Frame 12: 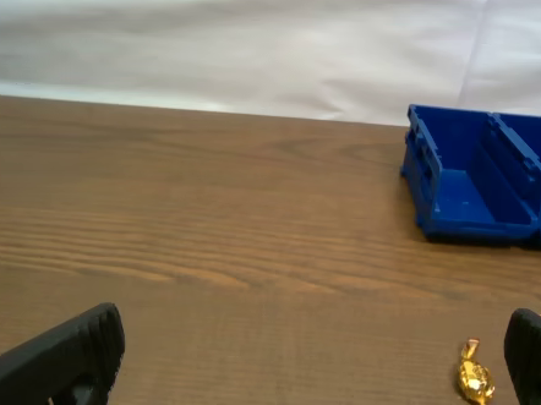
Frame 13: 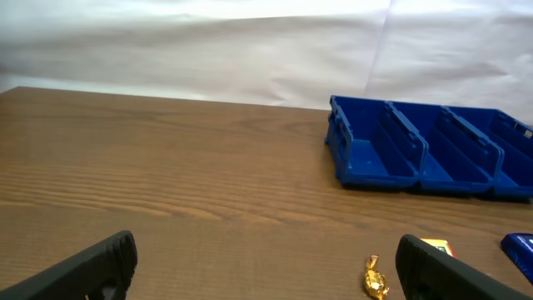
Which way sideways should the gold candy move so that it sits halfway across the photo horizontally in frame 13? left
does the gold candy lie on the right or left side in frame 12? right
